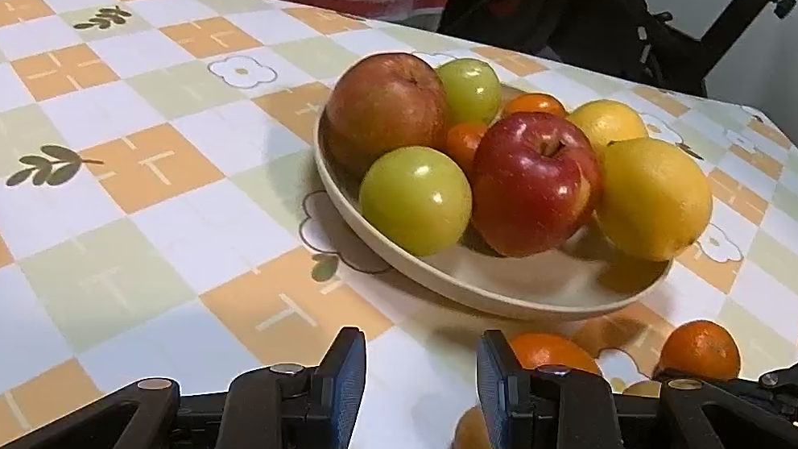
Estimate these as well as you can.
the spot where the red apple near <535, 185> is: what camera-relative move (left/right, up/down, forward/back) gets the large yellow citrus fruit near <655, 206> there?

left by 5.8 centimetres, up by 0.9 centimetres and back by 0.6 centimetres

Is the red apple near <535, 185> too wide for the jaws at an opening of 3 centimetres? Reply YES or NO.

YES

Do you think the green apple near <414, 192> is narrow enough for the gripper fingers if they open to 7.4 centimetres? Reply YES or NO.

YES

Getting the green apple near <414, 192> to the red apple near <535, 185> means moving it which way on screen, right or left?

right

